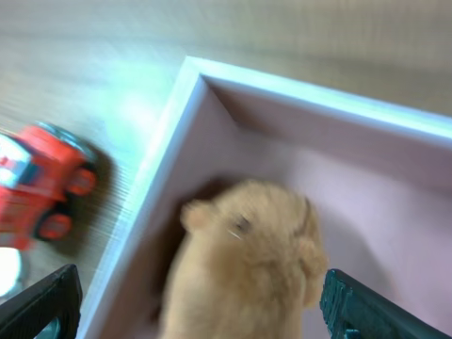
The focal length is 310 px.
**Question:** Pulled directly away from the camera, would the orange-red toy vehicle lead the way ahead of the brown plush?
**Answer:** Yes.

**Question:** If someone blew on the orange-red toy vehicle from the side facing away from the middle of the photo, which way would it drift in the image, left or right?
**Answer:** Right.

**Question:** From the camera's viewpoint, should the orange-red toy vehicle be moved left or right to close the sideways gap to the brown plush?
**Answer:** Right.

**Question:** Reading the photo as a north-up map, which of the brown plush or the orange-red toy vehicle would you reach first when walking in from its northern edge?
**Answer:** The orange-red toy vehicle.

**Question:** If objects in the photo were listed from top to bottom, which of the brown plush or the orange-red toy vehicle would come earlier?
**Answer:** The orange-red toy vehicle.

